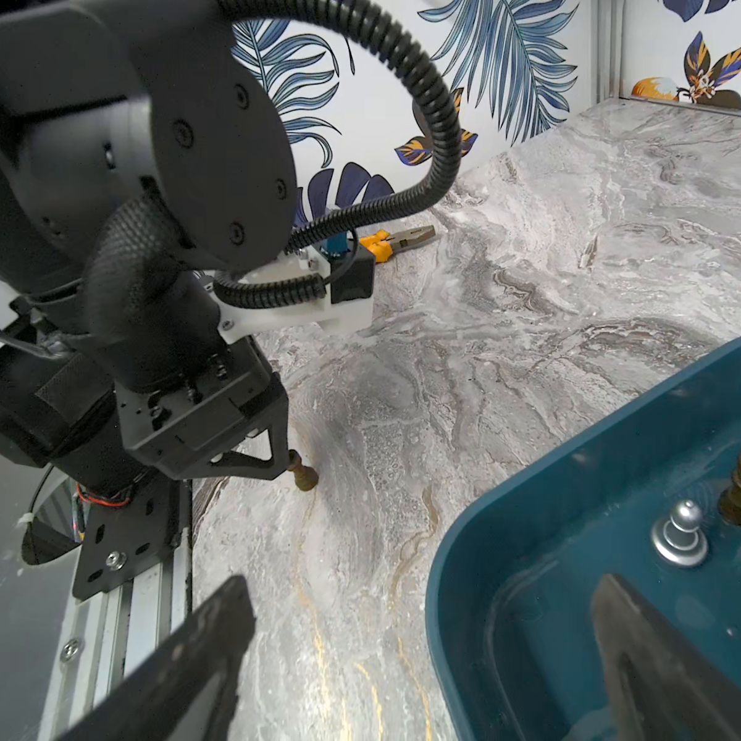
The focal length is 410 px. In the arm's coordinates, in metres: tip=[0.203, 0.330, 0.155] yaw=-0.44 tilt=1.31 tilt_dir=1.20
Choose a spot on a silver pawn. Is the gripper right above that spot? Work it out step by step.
Silver pawn: at (681, 544)
Going straight down, the gripper lands at: (498, 715)
Gap right in the picture ≈ 0.099 m
Gap up in the picture ≈ 0.061 m
Picture right, in the arm's axes = (cos(yaw), sin(yaw)) = (cos(-0.44), sin(-0.44)) = (0.905, -0.426)
Picture up, in the arm's axes = (-sin(yaw), cos(yaw)) = (0.426, 0.905)
Move = gap right × picture right + gap up × picture up = 0.099 × (0.905, -0.426) + 0.061 × (0.426, 0.905) = (0.116, 0.013) m
New position = tip + move = (0.203, 0.330) + (0.116, 0.013) = (0.319, 0.343) m
Distance to move = √(0.116² + 0.013²) = 0.117 m
Lined up (within 0.02 m)? 0.117 ≥ 0.02, so no
